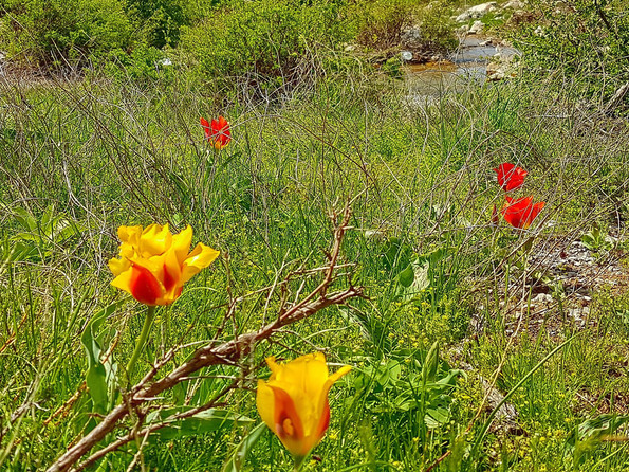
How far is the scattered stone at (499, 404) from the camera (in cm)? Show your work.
Edges: (480, 376), (502, 431)
Real size ~ 13.0 cm
Size in the image = sqrt((502 - 480)**2 + (431 - 376)**2) = 59 px
Focal length ~ 620 px
Distance = focal length * real size / size in the image = 620 * 13.0 / 59 = 136.6 cm
